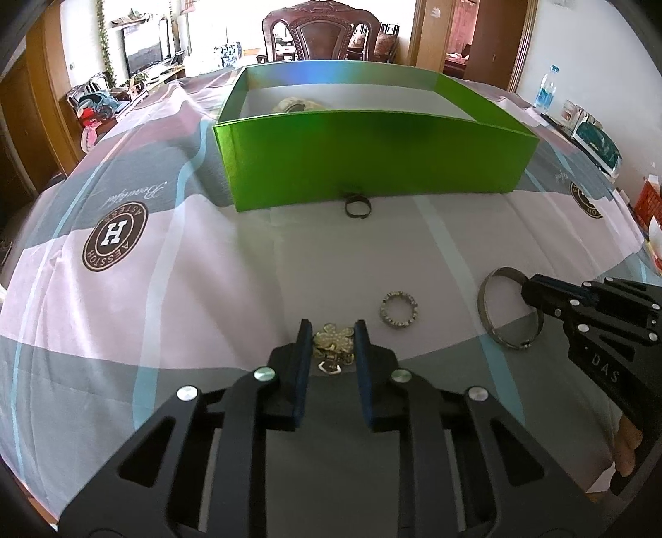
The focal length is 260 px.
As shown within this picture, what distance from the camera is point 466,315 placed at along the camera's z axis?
0.140 metres

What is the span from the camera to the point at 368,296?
0.145m

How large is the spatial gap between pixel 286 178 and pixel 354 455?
168mm

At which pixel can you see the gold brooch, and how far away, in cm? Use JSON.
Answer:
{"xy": [334, 339], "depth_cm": 12.2}

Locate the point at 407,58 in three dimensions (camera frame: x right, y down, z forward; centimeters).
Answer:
(66.5, -178.4, 162.1)

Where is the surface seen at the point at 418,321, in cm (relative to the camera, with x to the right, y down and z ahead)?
(5.0, 3.4, 13.7)

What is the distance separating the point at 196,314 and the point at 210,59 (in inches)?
197.20

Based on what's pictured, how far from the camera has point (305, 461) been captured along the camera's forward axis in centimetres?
9.1

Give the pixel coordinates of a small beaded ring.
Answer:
(399, 310)

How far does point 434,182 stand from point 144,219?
25.1cm

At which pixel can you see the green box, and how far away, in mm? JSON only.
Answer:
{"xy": [372, 162], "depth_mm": 166}

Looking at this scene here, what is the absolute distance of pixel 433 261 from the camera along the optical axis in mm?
162

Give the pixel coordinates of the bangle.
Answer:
(510, 308)

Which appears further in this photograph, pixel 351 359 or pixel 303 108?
pixel 303 108

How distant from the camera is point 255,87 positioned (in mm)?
258

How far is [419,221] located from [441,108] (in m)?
0.238

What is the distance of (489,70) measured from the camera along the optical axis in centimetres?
186.4

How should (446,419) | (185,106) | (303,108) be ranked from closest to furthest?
(446,419)
(303,108)
(185,106)

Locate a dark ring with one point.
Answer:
(357,205)

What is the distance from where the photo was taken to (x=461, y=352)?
125mm

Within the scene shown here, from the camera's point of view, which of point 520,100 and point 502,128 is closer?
point 502,128

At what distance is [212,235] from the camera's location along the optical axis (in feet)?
0.543

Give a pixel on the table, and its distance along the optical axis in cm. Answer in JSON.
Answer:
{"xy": [207, 257], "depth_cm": 15.5}
